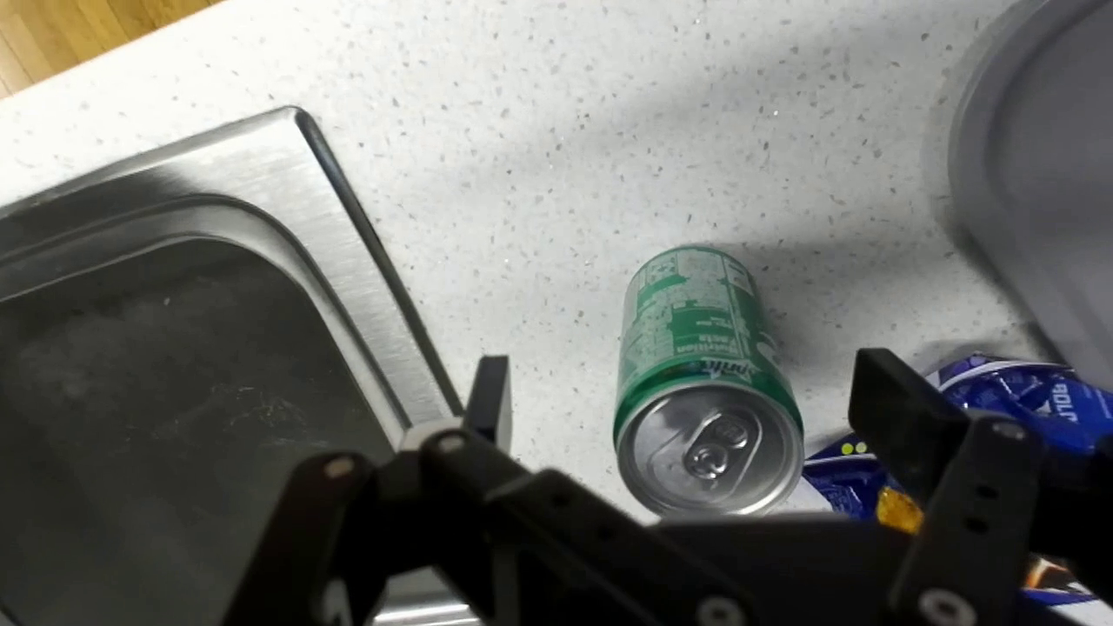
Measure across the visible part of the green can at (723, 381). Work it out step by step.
Real span: about 5.1 cm
Endpoints: (616, 381), (788, 381)
Apparent span = 788 - 616 = 172 px
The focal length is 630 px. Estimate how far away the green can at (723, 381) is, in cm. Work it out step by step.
Distance from the camera = focal length * real span / apparent span = 630 * 5.1 / 172 = 18.7 cm
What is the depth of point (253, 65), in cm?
25.4
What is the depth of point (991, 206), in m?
0.228
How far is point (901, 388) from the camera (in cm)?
13.5
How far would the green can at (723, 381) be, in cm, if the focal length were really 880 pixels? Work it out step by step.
Distance from the camera = focal length * real span / apparent span = 880 * 5.1 / 172 = 26.1 cm
